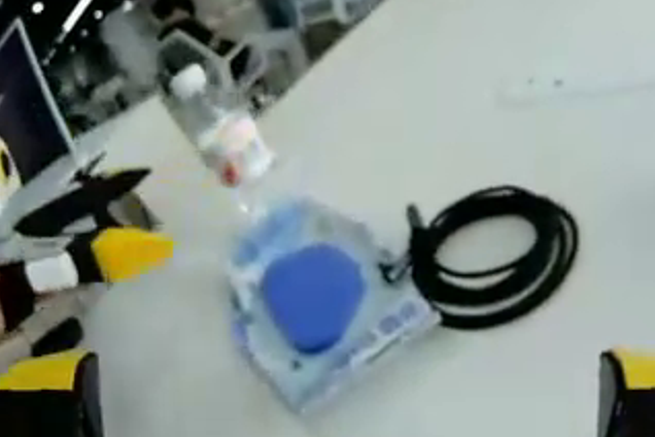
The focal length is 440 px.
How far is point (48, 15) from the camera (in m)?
4.351
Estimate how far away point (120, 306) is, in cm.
46.5
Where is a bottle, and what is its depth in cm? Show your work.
Position in the image: (211, 114)
Edge pixels: (183, 69), (260, 184)
Apparent size = sqrt((260 - 183)^2 + (184 - 69)^2) = 138 px
Real size: about 12.7 cm
Depth = focal length * real size / apparent size = 440 * 12.7 / 138 = 40.5 cm
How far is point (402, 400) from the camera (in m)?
0.216
